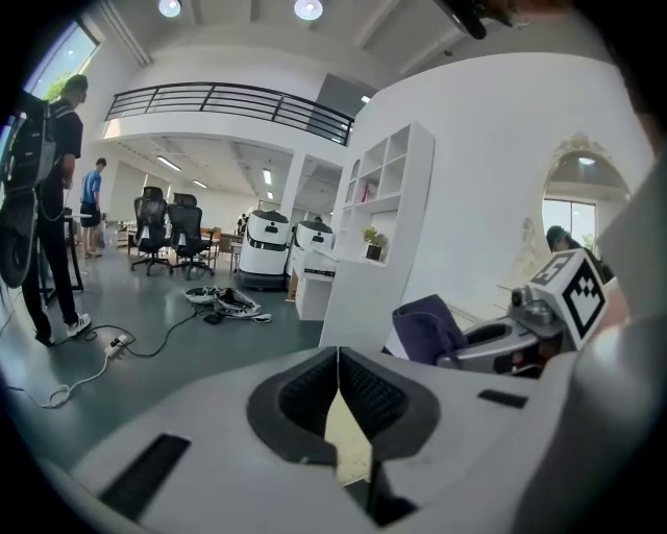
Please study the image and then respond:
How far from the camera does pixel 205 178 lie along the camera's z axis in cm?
454.7

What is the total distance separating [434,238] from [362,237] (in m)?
0.80

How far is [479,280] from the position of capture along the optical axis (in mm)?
644

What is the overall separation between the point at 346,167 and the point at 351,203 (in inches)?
58.08

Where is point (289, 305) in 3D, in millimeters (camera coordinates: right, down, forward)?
(-550, 486, 1845)

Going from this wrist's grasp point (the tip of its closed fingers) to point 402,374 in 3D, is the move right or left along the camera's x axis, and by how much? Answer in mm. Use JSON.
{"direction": "right", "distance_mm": 25}

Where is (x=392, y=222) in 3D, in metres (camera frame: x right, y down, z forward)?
(0.530, -0.390, 1.358)

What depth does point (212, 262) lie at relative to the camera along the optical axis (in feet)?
9.10

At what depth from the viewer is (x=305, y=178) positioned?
3.85m

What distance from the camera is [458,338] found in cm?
13.4

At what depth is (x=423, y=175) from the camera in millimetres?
970

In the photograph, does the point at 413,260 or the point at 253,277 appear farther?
the point at 253,277

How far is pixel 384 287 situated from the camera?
1054 millimetres

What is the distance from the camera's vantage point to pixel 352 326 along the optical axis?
1039 mm

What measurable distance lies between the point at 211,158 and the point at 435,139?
16.017ft

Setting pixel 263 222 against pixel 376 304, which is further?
pixel 263 222

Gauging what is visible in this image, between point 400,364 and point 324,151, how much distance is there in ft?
10.99

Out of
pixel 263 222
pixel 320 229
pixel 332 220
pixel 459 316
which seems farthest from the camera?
pixel 332 220

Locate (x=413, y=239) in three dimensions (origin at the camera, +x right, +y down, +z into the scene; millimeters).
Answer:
(567, -187, 1051)

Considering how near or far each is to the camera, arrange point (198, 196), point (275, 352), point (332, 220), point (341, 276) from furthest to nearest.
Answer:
1. point (198, 196)
2. point (332, 220)
3. point (275, 352)
4. point (341, 276)

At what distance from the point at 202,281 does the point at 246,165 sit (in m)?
3.28

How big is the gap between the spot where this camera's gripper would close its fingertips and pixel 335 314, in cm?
89.4

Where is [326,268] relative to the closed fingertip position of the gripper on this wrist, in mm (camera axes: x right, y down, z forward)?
(-52, -35, 802)

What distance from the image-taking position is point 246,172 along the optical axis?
3894mm

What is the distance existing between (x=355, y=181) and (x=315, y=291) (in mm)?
1254

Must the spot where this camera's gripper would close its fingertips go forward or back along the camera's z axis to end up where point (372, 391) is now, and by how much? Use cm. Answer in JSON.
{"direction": "back", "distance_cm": 4.2}

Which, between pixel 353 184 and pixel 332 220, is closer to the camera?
pixel 353 184
